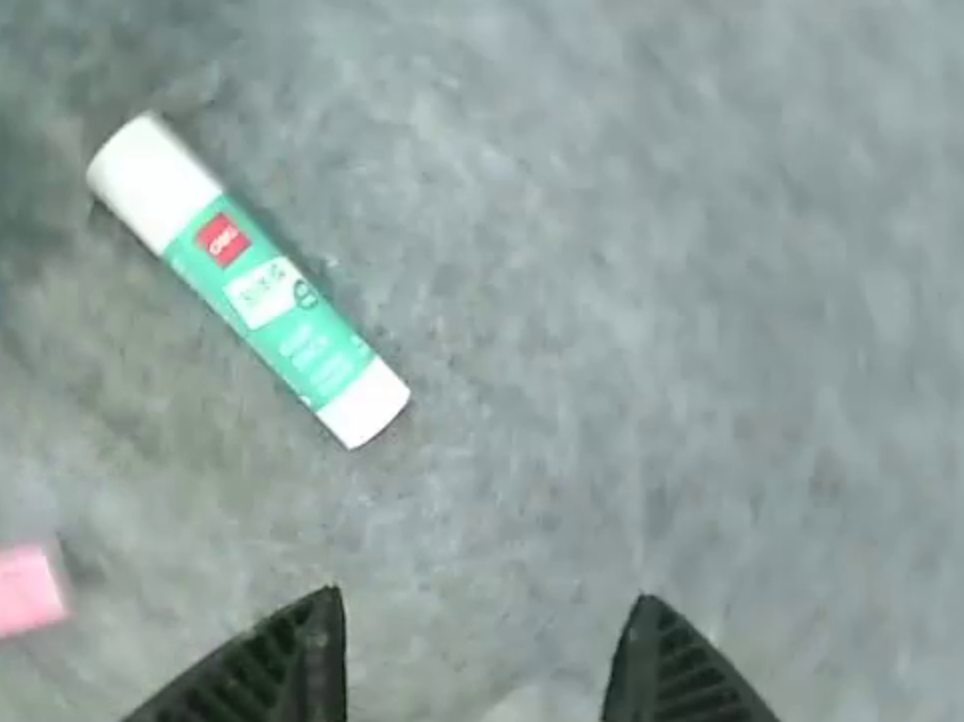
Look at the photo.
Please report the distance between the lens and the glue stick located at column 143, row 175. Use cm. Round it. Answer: 19 centimeters.
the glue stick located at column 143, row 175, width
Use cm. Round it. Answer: 2 centimeters.
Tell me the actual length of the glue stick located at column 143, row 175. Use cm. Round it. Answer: 9 centimeters.
